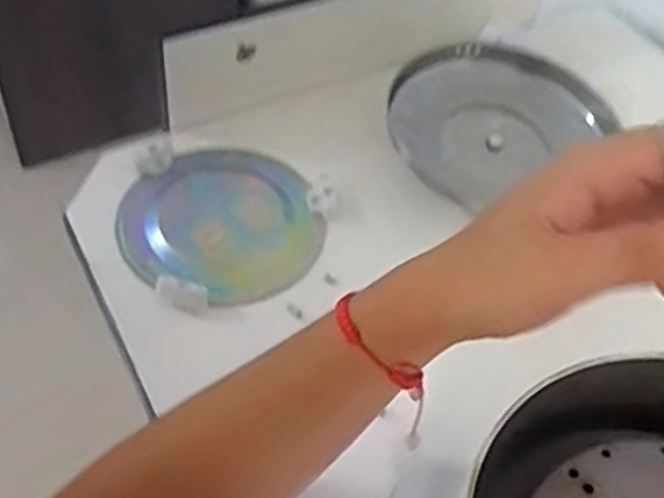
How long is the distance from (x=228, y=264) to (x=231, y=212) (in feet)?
0.153

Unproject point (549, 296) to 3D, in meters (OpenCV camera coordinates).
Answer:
(0.082, 0.018, 0.293)

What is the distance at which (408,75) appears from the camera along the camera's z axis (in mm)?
647

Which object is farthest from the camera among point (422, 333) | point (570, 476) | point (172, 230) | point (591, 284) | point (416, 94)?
point (416, 94)

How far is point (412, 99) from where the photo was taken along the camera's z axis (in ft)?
2.106

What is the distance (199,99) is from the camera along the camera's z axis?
0.634 metres

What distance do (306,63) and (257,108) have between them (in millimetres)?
58

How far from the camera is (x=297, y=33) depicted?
633 millimetres

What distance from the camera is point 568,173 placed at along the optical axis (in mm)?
297

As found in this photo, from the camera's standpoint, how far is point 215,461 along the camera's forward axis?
37.3 centimetres

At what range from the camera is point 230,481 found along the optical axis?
36.9 cm

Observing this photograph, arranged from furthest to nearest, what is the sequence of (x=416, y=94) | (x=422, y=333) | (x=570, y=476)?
(x=416, y=94)
(x=570, y=476)
(x=422, y=333)

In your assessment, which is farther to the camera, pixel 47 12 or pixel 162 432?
pixel 47 12

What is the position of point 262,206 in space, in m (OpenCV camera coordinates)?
(-0.054, -0.033, 0.593)

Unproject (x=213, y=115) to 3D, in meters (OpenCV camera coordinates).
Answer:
(-0.102, -0.115, 0.654)

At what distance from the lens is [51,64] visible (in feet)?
5.714

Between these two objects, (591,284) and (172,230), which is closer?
(591,284)

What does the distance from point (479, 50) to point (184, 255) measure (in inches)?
12.67

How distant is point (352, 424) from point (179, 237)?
253 mm

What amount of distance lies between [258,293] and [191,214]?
92mm

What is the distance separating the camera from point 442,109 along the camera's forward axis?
64.5 cm

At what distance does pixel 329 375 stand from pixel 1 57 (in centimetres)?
161.9

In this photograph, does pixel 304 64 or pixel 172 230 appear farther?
pixel 304 64
